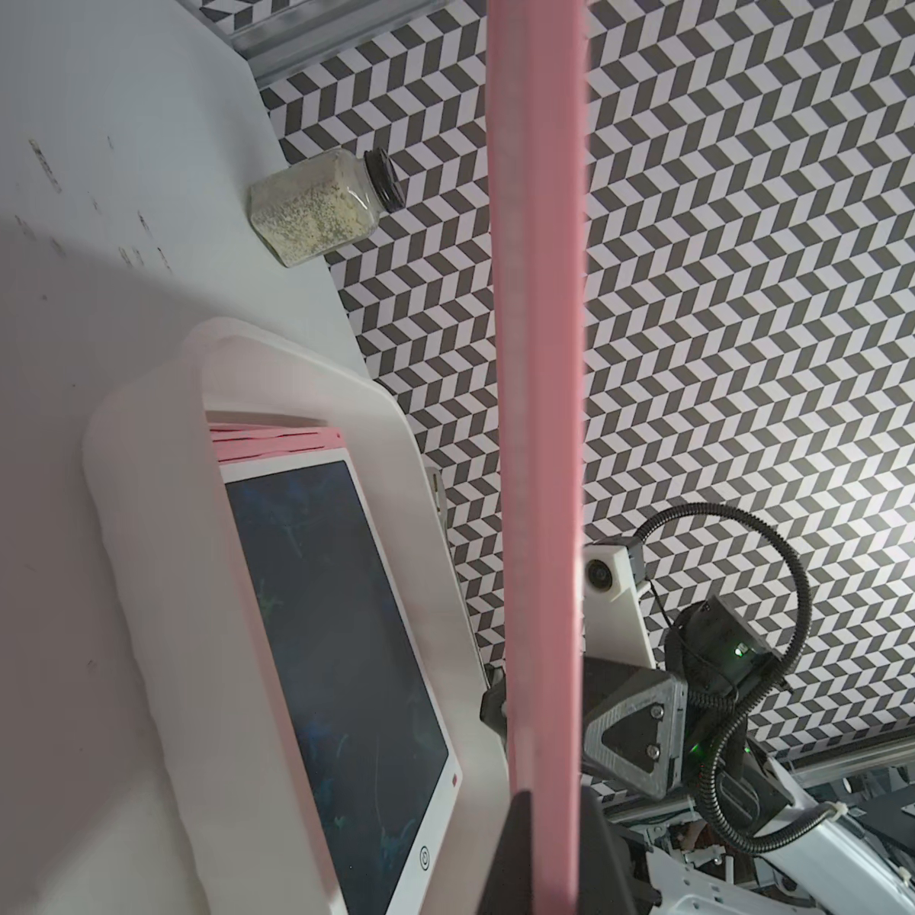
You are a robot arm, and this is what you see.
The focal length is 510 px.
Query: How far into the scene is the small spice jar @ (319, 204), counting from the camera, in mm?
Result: 403 mm.
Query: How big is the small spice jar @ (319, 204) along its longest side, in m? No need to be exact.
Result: 0.12 m.
